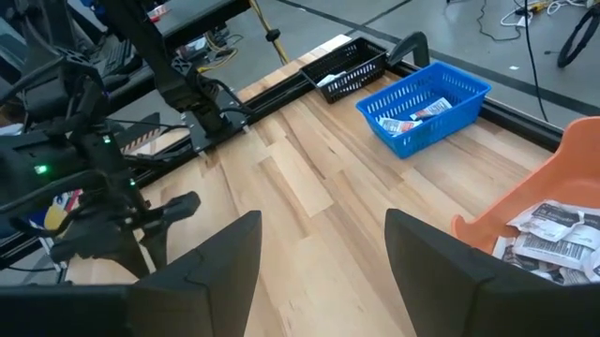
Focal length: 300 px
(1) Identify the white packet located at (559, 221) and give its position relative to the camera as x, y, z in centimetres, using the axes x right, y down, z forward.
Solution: [25.6, 5.0, 29.2]
